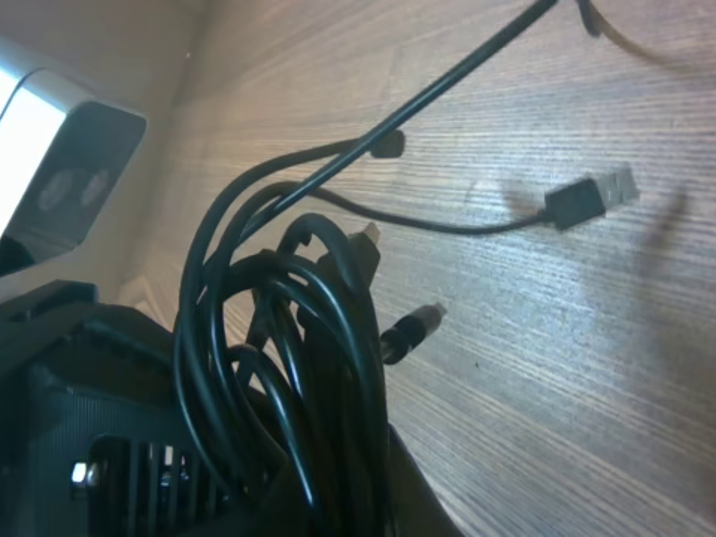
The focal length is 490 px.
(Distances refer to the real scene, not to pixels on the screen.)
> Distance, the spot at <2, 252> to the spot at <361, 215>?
22.9cm
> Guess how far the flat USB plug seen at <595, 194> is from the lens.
Its depth is about 19.0cm.
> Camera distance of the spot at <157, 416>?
Looks like 10.9cm.
